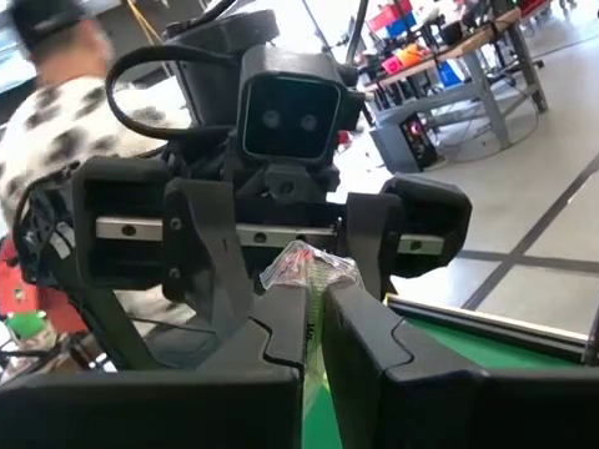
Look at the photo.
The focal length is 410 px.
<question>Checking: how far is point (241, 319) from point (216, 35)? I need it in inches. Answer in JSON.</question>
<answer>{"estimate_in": 6.7}</answer>
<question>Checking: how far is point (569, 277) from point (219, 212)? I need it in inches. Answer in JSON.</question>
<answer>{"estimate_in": 73.9}</answer>
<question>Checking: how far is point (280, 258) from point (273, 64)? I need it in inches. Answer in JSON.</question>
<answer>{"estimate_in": 4.5}</answer>
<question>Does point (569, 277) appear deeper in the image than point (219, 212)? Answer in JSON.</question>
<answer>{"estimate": true}</answer>
